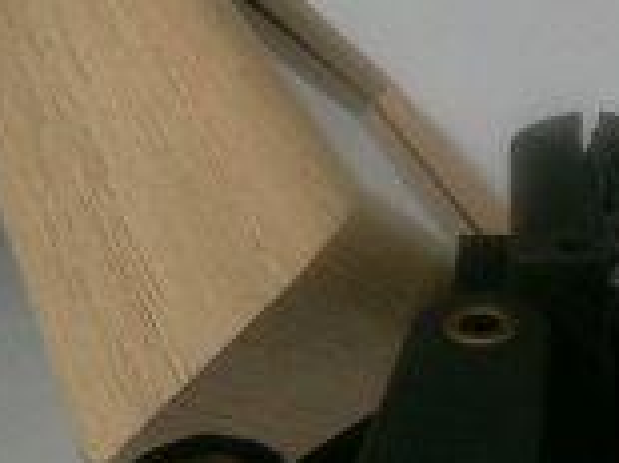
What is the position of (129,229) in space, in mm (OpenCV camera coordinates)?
(-14, 0, 77)

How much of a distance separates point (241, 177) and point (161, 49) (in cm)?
1.9

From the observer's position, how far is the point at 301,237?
6.8 cm

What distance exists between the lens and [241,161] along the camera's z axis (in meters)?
0.07

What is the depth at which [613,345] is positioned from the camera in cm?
7.5

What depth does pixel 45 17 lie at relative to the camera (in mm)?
95

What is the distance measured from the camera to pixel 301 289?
0.225ft

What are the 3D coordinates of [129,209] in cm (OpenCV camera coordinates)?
(-1.4, -0.2, 7.8)

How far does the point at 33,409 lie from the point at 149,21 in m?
0.15

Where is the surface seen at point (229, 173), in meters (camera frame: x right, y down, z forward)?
(-0.006, -0.005, 0.073)

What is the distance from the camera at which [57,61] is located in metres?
0.09

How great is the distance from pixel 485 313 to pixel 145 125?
3.4 centimetres

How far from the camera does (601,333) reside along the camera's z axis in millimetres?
75

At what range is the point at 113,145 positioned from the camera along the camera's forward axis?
0.08 metres

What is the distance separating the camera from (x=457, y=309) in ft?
0.23
